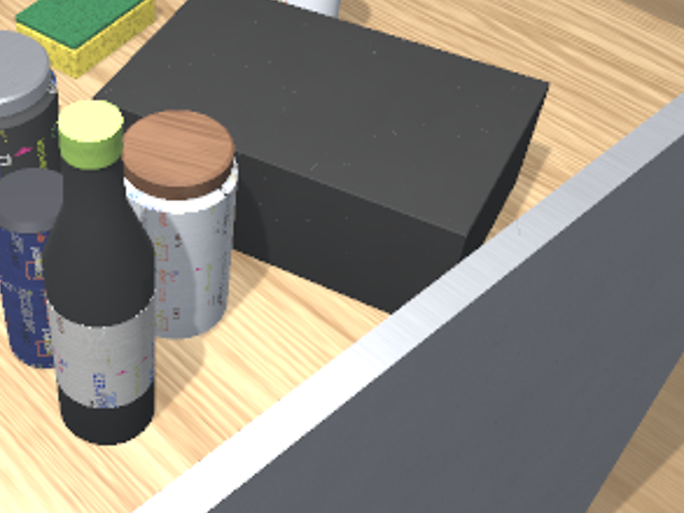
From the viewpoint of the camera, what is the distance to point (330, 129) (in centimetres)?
69.6

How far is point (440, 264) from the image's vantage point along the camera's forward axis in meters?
0.67

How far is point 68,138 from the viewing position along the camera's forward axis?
1.512ft

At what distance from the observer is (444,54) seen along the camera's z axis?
0.76m
